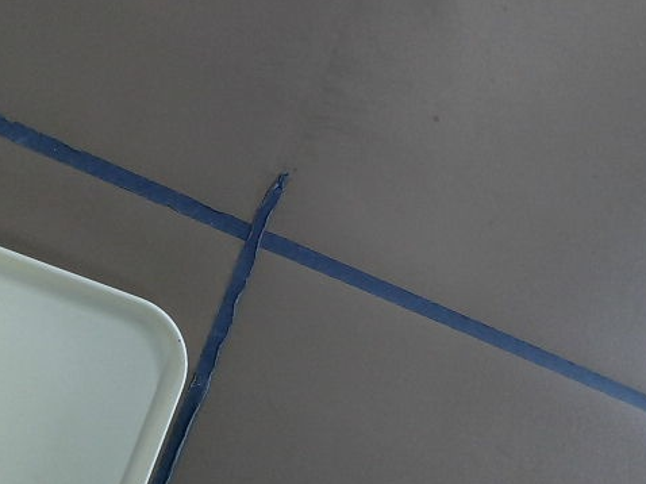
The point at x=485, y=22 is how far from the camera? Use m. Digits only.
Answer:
0.411
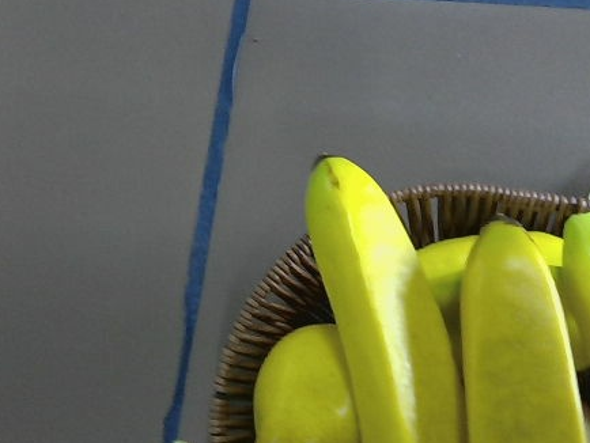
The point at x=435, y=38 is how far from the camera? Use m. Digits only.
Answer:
0.358
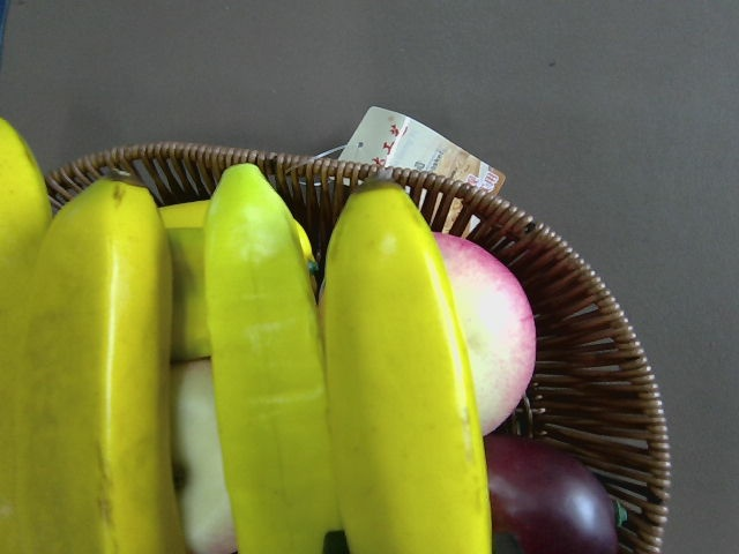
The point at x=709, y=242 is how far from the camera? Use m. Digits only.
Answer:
0.238
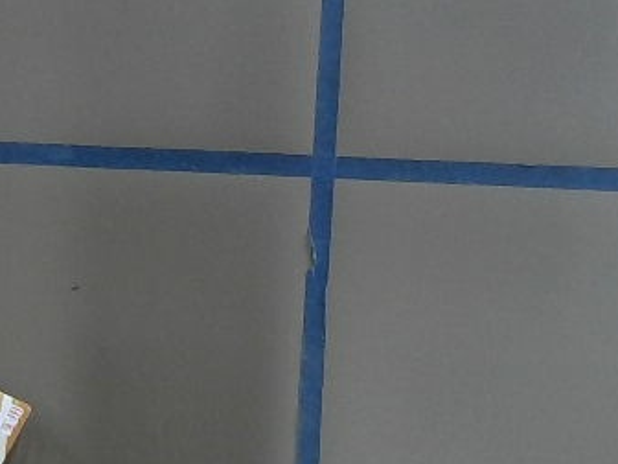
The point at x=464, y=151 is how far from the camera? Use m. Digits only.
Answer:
0.376
